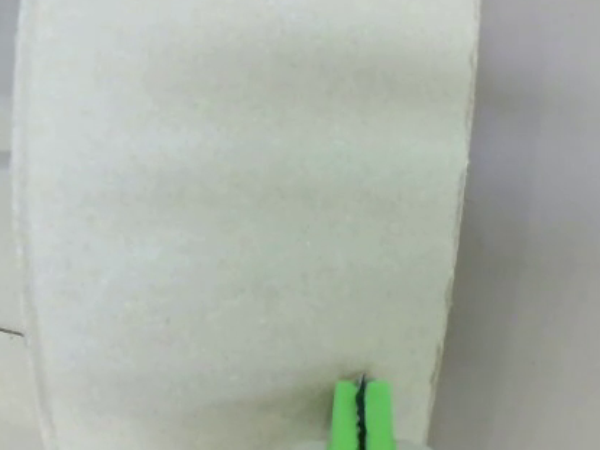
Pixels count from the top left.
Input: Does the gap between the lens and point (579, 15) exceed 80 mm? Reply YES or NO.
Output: YES
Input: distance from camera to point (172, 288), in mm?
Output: 129 mm
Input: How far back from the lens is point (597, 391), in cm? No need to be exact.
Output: 21 cm
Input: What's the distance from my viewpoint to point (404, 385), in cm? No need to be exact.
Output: 15 cm
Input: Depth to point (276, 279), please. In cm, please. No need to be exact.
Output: 13 cm
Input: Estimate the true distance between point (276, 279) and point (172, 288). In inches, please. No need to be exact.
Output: 1 in
